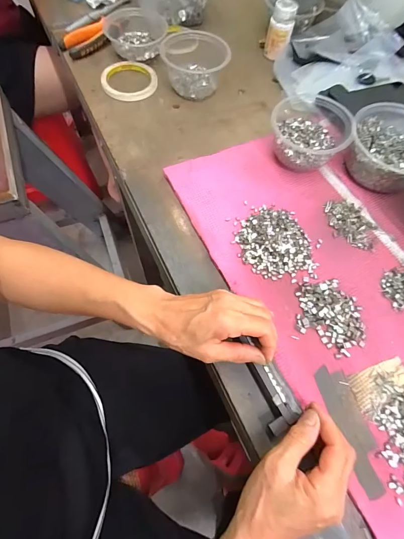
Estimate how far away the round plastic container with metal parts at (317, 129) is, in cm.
44.7
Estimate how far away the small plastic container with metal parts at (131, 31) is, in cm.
55.4
